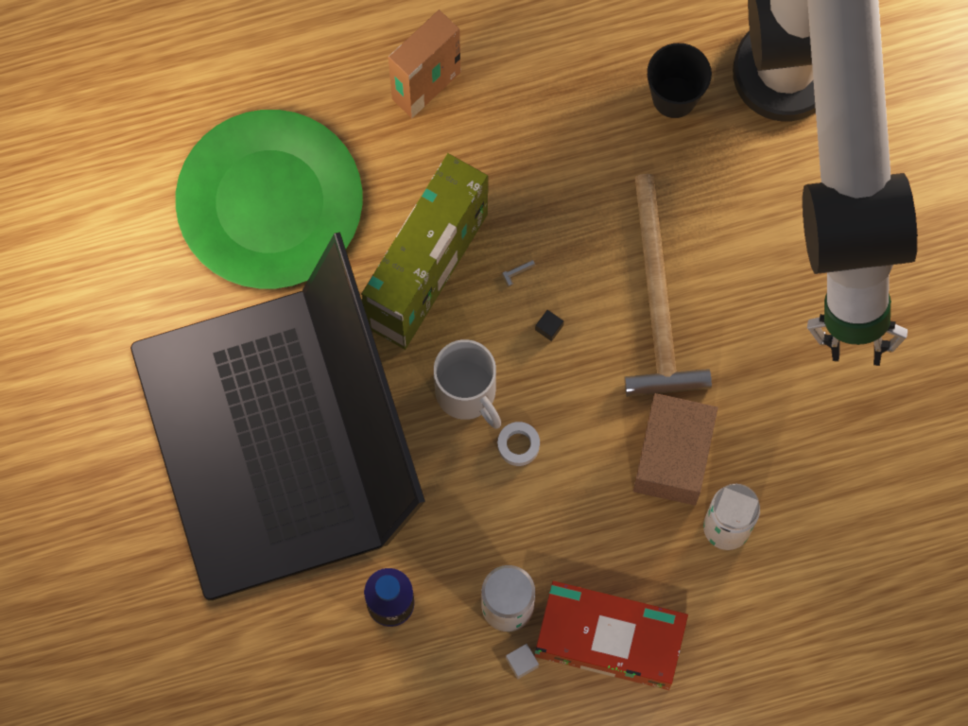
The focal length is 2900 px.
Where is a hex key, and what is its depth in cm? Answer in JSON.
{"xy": [516, 271], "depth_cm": 378.4}
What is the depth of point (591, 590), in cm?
363.0
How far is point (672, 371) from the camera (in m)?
3.74
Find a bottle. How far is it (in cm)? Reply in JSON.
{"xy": [388, 596], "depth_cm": 356.3}
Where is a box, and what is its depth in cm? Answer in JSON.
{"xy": [426, 250], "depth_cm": 361.8}
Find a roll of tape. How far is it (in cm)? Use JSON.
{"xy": [511, 431], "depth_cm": 372.2}
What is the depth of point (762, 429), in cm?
374.2
